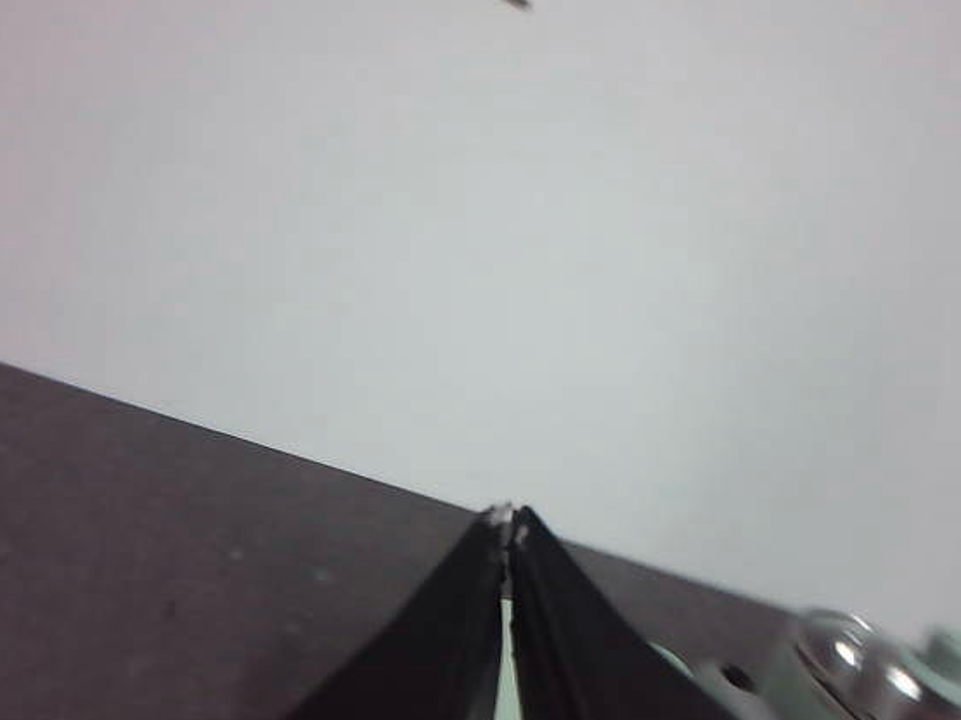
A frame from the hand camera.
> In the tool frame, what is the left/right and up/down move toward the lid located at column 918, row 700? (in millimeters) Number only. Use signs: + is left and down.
[-223, +260]
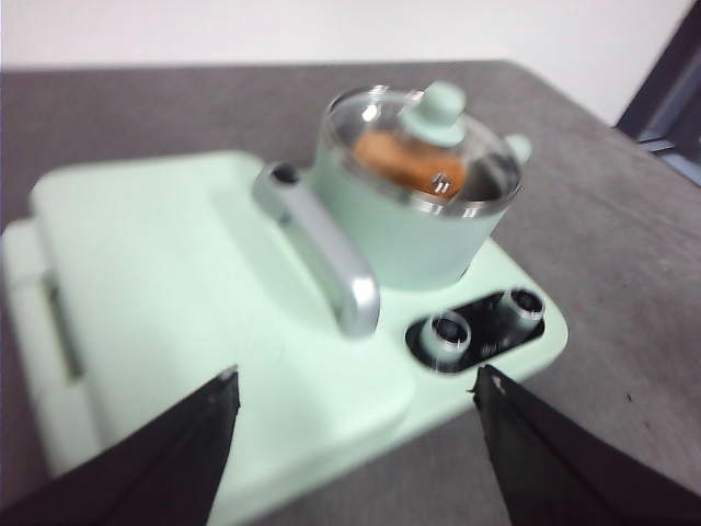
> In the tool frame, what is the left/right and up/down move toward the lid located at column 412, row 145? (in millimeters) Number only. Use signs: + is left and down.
[-39, -24]
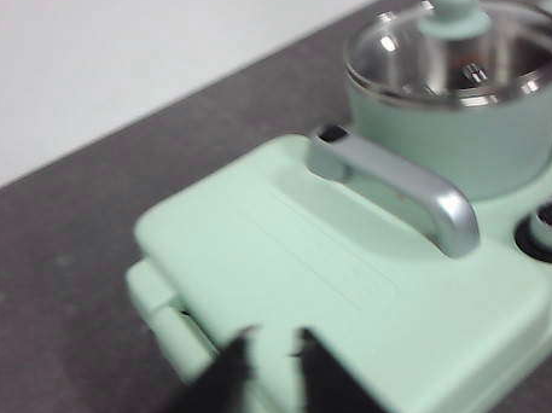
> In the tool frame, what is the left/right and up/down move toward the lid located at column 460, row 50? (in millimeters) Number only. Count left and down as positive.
[-129, -44]
